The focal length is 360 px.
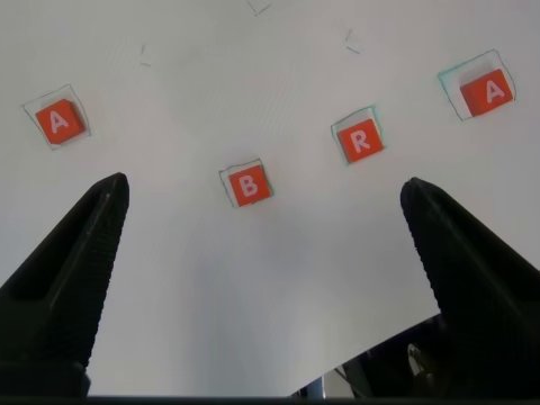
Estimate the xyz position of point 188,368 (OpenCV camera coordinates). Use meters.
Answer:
(-0.078, 0.159, 0.341)

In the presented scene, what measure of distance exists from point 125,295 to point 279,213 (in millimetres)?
164

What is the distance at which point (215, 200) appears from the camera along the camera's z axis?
1.088 ft

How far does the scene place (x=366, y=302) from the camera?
1.156 ft

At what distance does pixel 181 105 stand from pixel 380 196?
0.656 feet

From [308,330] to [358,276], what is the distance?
69mm

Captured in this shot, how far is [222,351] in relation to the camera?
0.343 meters

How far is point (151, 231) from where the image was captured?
0.328 metres

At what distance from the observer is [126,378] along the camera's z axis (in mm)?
337

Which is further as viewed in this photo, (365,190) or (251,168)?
(365,190)

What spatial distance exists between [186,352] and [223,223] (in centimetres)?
12.9

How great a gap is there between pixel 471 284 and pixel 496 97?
0.302 metres

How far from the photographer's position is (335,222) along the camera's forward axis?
0.344 m

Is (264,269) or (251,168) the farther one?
(264,269)

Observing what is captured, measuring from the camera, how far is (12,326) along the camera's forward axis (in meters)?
0.066

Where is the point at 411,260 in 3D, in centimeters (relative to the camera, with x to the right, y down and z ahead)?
(13.1, 5.4, 35.4)

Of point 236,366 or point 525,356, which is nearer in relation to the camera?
point 525,356

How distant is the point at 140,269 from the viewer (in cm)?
33.0

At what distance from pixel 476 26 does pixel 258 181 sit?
0.787ft

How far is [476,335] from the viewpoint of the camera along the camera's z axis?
0.299ft

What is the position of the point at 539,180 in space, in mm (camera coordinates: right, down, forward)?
(247, -20, 359)
